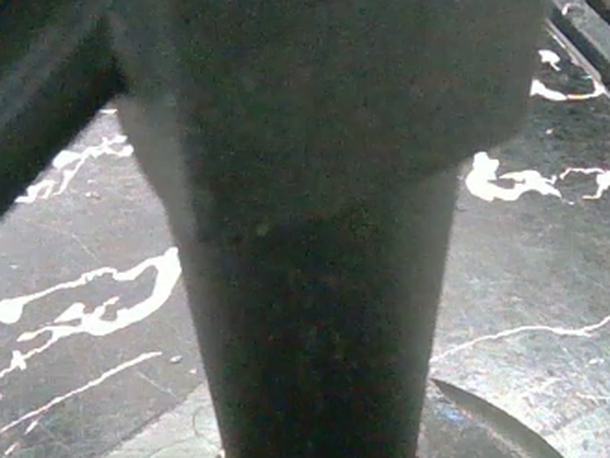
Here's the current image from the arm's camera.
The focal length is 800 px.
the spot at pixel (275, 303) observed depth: 5 cm
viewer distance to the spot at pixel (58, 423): 17 cm
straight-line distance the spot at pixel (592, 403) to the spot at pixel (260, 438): 13 cm
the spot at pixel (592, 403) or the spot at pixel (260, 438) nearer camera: the spot at pixel (260, 438)
